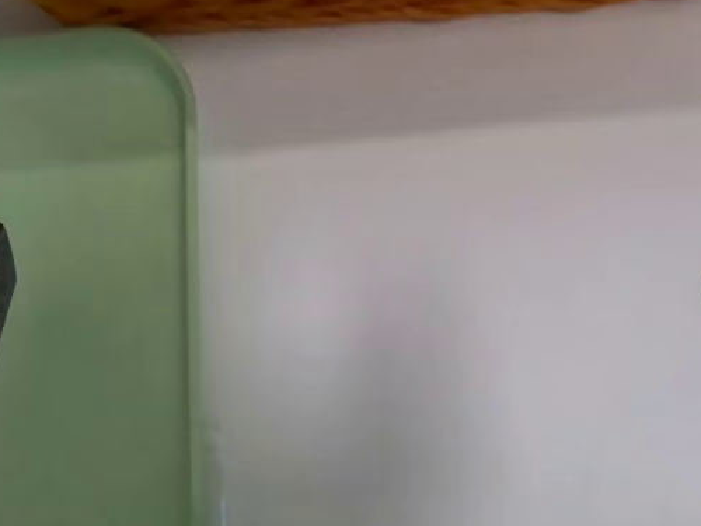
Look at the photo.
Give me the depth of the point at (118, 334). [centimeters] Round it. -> 26 centimeters.
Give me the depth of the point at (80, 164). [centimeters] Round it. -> 28 centimeters.
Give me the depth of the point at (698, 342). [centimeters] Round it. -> 26 centimeters.
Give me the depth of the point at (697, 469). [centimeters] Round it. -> 24 centimeters.
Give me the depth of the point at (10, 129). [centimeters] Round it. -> 28 centimeters.
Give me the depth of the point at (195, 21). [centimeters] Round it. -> 29 centimeters.
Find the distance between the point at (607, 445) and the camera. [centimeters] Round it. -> 25 centimeters.
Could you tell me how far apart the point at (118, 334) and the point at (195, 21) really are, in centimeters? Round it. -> 10 centimeters.
